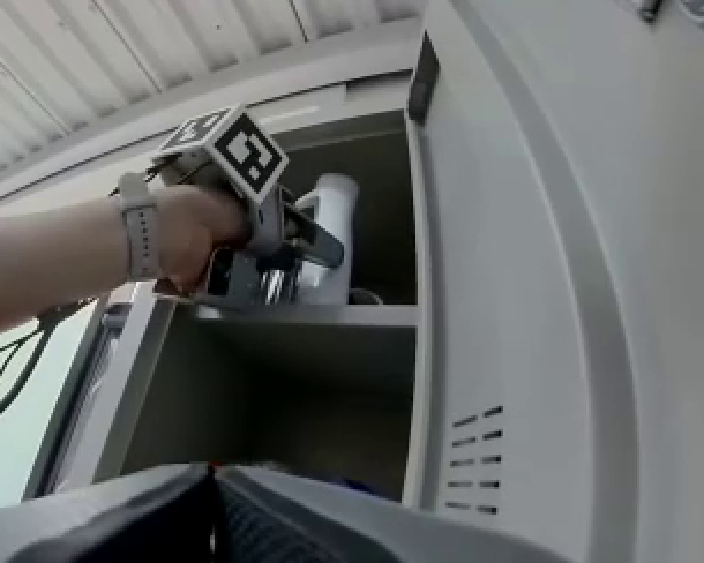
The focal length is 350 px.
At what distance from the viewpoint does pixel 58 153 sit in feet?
4.52

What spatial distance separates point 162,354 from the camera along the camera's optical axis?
1.010 feet

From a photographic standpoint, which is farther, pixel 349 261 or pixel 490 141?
pixel 349 261

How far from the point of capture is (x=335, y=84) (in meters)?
1.24

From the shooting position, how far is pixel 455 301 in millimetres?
246

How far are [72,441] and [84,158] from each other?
145.2 centimetres

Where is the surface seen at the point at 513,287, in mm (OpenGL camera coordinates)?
(67, -2, -153)

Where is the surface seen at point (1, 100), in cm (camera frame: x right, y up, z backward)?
(-184.3, 112.2, -117.6)

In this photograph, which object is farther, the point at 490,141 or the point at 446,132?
the point at 446,132

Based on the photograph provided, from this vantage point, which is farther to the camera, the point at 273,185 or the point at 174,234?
the point at 273,185

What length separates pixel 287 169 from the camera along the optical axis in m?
0.46

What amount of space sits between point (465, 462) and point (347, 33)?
1471 millimetres

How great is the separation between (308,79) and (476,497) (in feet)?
4.46

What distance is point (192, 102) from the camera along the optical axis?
1250mm

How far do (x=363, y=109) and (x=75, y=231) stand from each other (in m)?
0.34

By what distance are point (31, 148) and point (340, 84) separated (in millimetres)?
1966

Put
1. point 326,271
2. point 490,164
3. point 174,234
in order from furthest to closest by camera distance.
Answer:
point 326,271 → point 174,234 → point 490,164

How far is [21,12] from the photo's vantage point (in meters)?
0.86

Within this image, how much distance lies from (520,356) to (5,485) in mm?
1846

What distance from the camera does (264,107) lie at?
1.27m

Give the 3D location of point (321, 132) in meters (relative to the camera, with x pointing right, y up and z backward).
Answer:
(-0.028, 0.179, -0.416)

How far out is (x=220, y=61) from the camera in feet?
4.28

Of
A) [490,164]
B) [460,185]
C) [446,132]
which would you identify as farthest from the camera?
[446,132]
